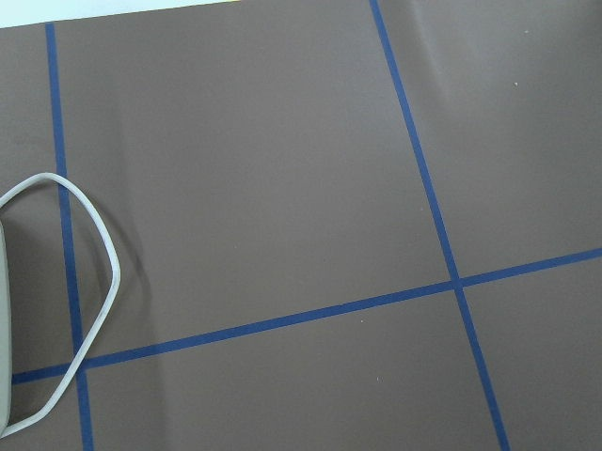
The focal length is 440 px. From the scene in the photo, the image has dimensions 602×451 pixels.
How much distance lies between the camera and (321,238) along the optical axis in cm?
48.5

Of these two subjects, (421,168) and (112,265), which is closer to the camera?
(112,265)

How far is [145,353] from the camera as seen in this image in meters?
0.44

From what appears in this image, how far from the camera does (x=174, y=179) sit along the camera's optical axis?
485 mm

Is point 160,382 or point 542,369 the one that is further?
point 542,369

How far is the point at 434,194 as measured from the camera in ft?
1.67

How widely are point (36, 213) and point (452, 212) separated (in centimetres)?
45.9

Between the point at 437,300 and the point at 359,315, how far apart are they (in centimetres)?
8.9

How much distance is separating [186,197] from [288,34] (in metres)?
0.24

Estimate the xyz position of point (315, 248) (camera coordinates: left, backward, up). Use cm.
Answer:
(-1.6, -48.2, -2.3)

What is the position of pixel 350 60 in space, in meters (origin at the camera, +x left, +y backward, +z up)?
(-0.061, -0.542, 0.207)

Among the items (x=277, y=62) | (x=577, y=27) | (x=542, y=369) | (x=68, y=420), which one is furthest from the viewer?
(x=577, y=27)

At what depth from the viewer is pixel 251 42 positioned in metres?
0.54

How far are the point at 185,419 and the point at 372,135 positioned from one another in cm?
37.0

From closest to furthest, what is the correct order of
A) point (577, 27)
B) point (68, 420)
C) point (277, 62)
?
point (68, 420)
point (277, 62)
point (577, 27)

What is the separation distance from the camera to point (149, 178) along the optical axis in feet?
1.58

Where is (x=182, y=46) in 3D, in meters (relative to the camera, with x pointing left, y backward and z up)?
(0.143, -0.525, 0.218)

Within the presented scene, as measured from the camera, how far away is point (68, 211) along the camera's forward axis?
0.47 meters

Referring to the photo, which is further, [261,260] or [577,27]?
[577,27]

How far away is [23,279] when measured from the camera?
0.45 m

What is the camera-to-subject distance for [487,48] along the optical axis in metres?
0.57

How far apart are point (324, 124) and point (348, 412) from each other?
321 millimetres

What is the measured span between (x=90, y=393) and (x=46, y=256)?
14.7 centimetres
